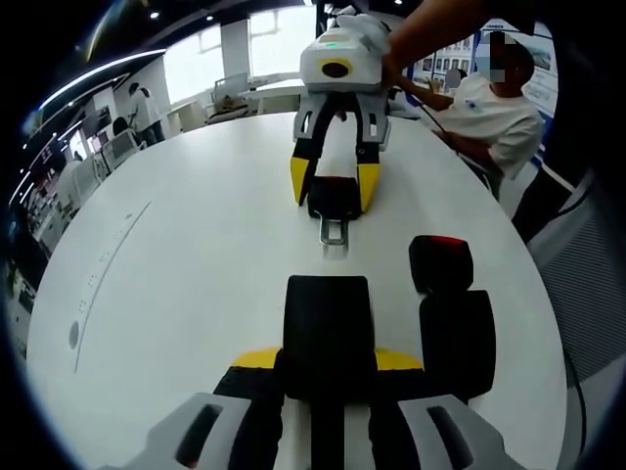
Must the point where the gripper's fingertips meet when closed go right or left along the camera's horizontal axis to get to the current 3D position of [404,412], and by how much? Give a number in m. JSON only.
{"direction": "right", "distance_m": 0.023}

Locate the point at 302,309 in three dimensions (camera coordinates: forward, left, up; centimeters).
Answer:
(10.8, 1.1, -3.1)

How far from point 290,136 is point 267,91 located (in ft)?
5.01

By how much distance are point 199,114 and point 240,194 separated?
157.34 inches

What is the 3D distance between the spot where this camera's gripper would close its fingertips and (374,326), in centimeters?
3.9

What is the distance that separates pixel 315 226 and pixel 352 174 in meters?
0.11

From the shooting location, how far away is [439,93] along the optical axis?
0.67 metres

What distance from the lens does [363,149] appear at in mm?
186

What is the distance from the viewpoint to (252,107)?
177.8 centimetres

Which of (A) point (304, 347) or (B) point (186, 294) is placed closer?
(A) point (304, 347)

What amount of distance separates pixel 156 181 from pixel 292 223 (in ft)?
1.12

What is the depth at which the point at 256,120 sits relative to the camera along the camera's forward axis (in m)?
0.48

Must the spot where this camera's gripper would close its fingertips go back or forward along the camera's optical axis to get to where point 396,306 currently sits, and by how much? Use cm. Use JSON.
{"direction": "forward", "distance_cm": 3.1}

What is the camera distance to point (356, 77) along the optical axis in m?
0.15

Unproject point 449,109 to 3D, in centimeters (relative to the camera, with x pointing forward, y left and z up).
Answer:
(65.1, -58.2, 66.1)

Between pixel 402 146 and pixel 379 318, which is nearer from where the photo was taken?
pixel 379 318

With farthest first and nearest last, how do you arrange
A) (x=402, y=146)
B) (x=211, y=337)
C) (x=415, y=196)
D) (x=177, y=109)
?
(x=177, y=109), (x=402, y=146), (x=415, y=196), (x=211, y=337)

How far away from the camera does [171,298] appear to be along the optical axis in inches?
5.85

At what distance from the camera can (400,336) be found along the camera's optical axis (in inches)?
5.16

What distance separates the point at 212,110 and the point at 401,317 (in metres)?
2.71

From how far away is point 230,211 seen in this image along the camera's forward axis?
22.0 cm

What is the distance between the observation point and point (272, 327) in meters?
0.14

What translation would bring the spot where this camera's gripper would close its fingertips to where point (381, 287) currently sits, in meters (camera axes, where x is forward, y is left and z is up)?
(0.042, -0.043, 0.031)

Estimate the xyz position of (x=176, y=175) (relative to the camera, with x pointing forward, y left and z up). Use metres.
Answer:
(0.300, 0.278, 0.146)

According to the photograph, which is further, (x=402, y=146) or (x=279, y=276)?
(x=402, y=146)

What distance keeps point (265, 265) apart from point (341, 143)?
0.28 m

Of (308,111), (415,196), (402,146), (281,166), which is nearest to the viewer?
(308,111)
